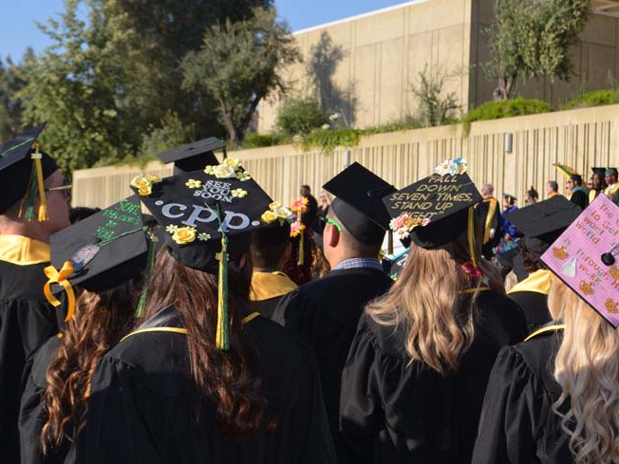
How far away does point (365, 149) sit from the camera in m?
20.1

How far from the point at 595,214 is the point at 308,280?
376 cm

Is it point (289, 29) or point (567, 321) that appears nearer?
point (567, 321)

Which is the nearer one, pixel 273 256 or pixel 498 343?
pixel 498 343

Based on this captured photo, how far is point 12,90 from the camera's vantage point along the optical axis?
2591 inches

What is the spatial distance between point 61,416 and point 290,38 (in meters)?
26.4

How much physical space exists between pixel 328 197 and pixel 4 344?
39.6 feet

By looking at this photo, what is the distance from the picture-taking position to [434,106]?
66.6ft

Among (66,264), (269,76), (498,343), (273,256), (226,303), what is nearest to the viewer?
(226,303)

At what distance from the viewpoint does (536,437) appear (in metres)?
2.66

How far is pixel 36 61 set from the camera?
30467 millimetres

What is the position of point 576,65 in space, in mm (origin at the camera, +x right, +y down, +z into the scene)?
(7464, -4640, 23771)

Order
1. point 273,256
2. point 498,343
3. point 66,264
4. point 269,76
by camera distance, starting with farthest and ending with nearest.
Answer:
point 269,76 > point 273,256 > point 498,343 > point 66,264

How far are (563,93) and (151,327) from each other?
2342 centimetres

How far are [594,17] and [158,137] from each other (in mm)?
14678

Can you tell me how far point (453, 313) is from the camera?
362 cm

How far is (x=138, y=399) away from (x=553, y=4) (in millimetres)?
19312

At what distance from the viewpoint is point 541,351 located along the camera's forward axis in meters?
2.74

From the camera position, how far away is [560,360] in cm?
262

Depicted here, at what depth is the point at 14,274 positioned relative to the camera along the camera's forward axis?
13.0ft

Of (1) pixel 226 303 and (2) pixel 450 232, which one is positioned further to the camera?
(2) pixel 450 232

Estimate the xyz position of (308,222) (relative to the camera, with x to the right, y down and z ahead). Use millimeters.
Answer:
(-13, -90, 8133)

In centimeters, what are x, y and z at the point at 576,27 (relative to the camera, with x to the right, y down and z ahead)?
(620, -474, 1975)
